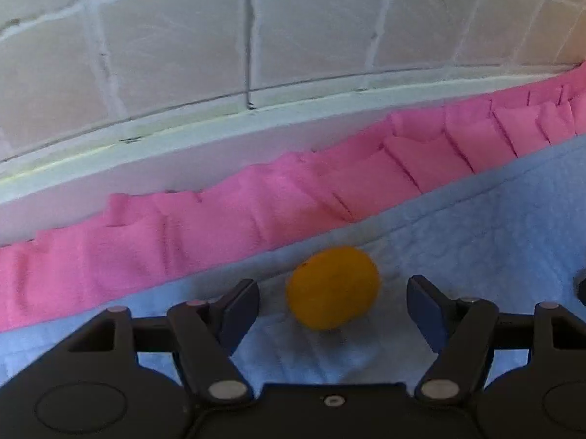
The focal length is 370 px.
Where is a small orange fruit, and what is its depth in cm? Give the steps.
Pixel: (332, 287)
Opposite edges: (289, 309), (376, 266)
Size in pixels = sqrt((376 - 289)^2 + (309 - 266)^2) = 97 px
True size: about 4.1 cm
Depth = focal length * true size / size in pixels = 370 * 4.1 / 97 = 15.6 cm
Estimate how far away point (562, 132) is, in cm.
27.8
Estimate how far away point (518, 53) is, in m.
0.270
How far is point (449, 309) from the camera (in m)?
0.102
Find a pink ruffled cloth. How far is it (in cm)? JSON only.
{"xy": [234, 217], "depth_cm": 18.6}
